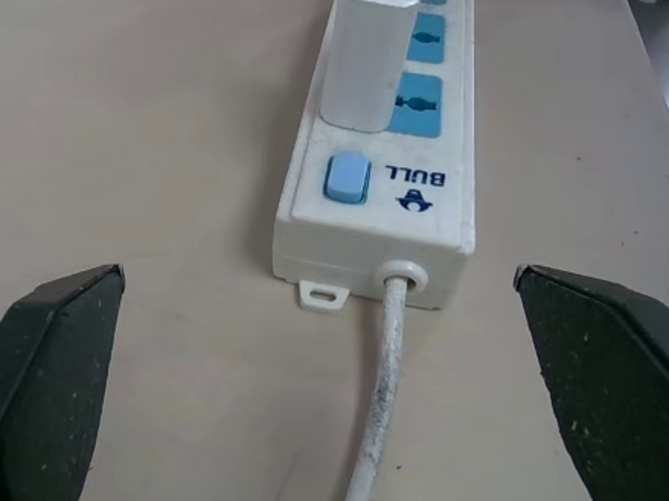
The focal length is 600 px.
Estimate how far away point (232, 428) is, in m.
0.166
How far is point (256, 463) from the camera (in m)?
0.160
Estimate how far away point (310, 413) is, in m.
0.170
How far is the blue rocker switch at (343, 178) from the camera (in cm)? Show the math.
True span ≈ 1.2 cm
Edge pixels: (326, 178), (368, 178)
Apparent span = 368 - 326 = 42 px
Distance from the camera = focal length · true span / apparent span = 600 · 1.2 / 42 = 17.1 cm
